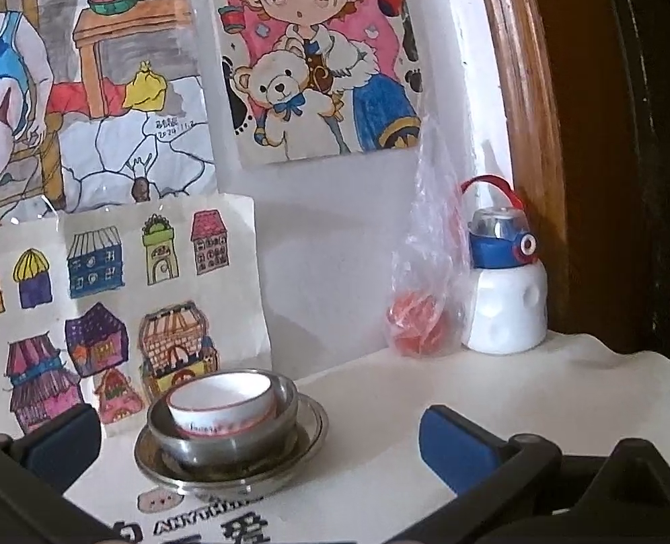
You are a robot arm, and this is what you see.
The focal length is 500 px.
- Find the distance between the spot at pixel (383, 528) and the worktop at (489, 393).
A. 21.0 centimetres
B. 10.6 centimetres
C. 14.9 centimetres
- A
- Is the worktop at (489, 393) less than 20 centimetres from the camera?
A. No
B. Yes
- A
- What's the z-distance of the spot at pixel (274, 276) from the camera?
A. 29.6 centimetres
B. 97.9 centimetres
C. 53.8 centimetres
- C
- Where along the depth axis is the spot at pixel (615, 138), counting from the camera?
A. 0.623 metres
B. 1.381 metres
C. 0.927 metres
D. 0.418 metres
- A
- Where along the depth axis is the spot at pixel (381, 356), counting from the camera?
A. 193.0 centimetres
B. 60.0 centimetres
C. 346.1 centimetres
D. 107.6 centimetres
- B
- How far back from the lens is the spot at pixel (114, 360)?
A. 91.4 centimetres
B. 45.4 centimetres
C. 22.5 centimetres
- B
